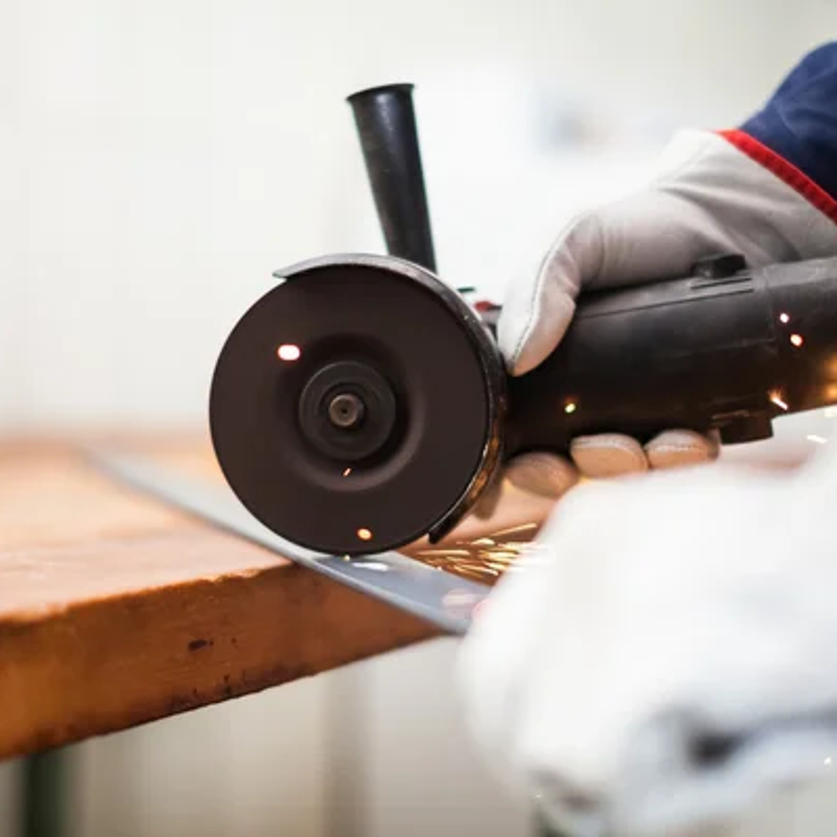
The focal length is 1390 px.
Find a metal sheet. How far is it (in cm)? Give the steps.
Position in the image: (348, 572)
Endpoints: (88, 455), (473, 609)
Size in pixels = sqrt((473 - 88)^2 + (609 - 455)^2) = 415 px
Physical size ≈ 16.4 cm
Distance = focal length * physical size / size in pixels = 1390 * 16.4 / 415 = 54.9 cm
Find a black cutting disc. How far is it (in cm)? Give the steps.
Position in the image: (356, 404)
Endpoints: (287, 538), (427, 273)
Size in pixels = sqrt((427 - 287)^2 + (538 - 273)^2) = 300 px
Physical size ≈ 11.8 cm
Distance = focal length * physical size / size in pixels = 1390 * 11.8 / 300 = 54.7 cm
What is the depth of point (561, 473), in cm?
61.1
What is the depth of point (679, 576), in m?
0.335
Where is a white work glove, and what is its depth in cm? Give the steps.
Position in the image: (662, 250)
Endpoints: (486, 505), (771, 153)
Size in pixels = sqrt((771 - 486)^2 + (505 - 153)^2) = 453 px
Physical size ≈ 21.4 cm
Distance = focal length * physical size / size in pixels = 1390 * 21.4 / 453 = 65.7 cm
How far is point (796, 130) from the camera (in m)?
0.672
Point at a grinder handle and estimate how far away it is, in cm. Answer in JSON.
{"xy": [731, 352], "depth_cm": 57.3}
